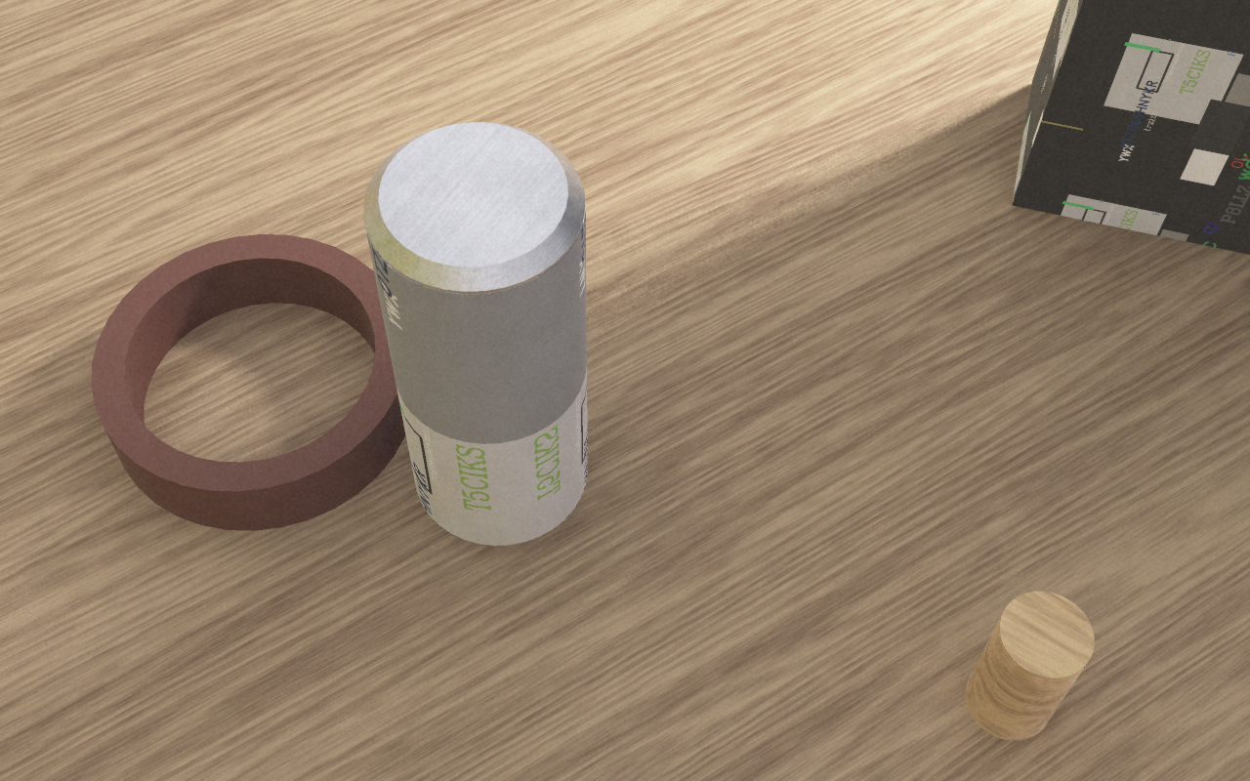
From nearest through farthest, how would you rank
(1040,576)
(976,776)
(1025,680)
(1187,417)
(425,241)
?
(425,241) → (1025,680) → (976,776) → (1040,576) → (1187,417)

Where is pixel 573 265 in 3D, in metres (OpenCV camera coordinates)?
(-0.012, -0.030, 0.369)

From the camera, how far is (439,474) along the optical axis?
0.432 meters

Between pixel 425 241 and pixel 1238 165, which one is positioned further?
pixel 1238 165

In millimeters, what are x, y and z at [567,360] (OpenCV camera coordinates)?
(-15, -8, 397)

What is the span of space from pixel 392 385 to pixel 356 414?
0.014 m

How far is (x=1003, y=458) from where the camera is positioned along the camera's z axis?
48.3cm

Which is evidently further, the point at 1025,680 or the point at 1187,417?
the point at 1187,417

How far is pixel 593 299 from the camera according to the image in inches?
20.28

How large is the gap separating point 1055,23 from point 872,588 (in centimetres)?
21.5

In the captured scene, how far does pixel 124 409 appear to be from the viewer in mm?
459

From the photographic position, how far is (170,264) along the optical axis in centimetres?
49.0

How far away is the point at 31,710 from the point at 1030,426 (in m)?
0.312

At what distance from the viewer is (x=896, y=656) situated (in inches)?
17.55

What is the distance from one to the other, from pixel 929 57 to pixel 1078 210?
0.295 ft

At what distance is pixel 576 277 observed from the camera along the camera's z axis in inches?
14.78

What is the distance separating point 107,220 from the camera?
1.740 feet
